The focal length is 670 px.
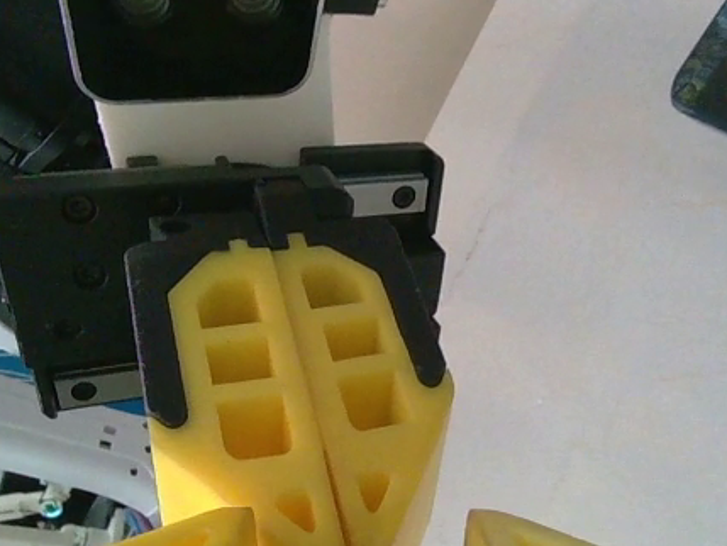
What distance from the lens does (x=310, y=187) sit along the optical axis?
135 millimetres

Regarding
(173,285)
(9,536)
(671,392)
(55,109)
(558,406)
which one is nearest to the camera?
(173,285)

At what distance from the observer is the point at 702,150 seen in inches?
13.64

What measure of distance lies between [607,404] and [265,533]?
0.954 ft

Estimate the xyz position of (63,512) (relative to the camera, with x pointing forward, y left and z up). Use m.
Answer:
(1.305, 0.606, -0.484)

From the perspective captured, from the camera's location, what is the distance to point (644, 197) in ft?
1.222

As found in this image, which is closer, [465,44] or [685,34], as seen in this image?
[685,34]

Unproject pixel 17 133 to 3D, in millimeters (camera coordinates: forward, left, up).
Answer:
(190, 99, 40)

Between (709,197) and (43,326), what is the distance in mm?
310

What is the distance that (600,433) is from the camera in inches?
13.39

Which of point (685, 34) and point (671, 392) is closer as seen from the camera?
point (671, 392)

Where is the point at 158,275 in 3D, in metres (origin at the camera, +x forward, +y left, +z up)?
(0.114, 0.035, 0.000)

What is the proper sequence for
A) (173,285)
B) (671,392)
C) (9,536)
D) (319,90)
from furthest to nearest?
(9,536) > (671,392) > (319,90) > (173,285)

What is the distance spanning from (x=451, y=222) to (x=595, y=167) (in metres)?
0.171

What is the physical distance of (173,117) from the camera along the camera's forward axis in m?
0.136

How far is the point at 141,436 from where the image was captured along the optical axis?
0.449 metres

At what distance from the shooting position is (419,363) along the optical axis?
11.1 centimetres

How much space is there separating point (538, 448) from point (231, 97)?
0.307 metres

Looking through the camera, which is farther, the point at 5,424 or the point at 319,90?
the point at 5,424

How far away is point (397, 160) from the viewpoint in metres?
0.161

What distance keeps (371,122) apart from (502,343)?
362mm

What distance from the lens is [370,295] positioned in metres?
0.119

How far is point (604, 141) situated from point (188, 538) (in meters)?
0.402
